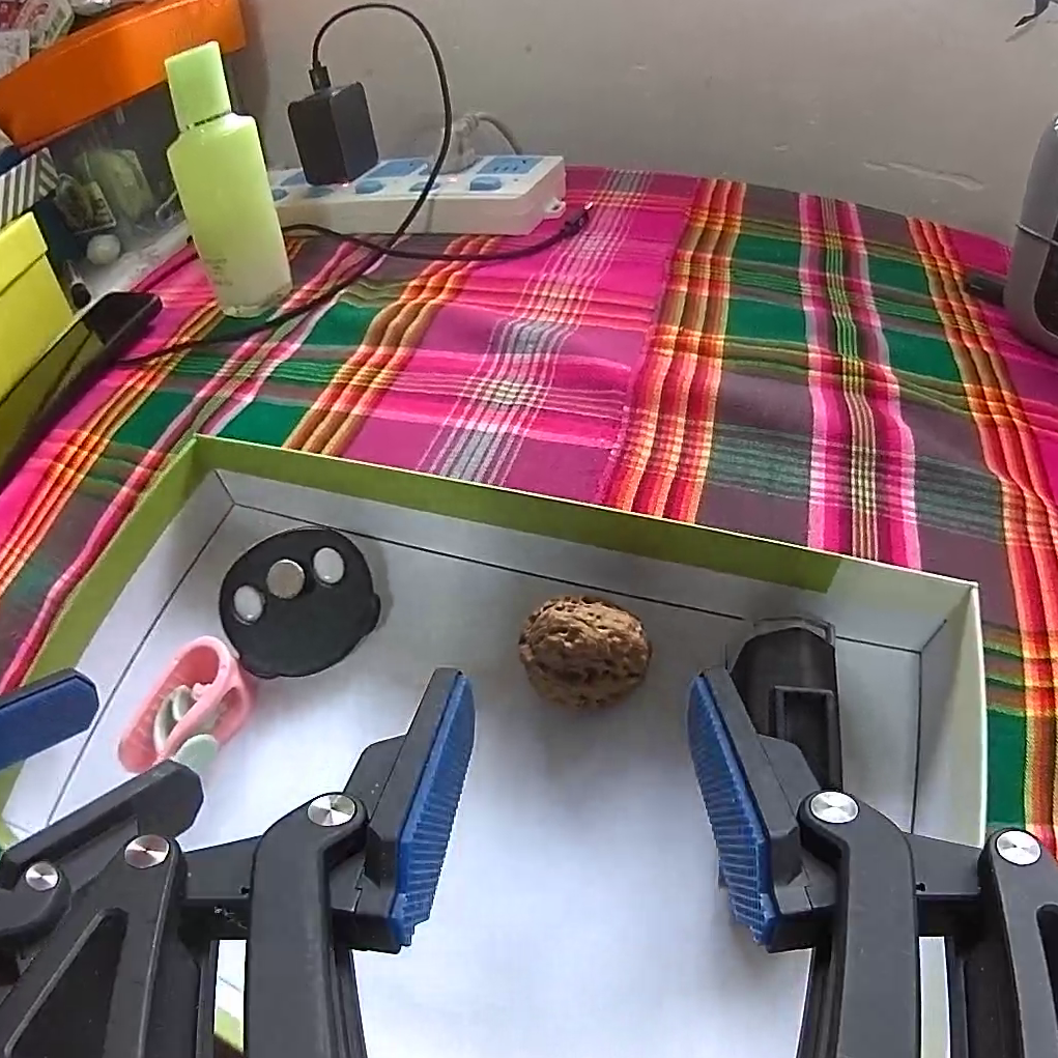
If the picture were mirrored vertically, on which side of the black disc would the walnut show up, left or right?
right
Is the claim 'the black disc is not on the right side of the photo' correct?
yes
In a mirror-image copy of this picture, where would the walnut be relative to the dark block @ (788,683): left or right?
right
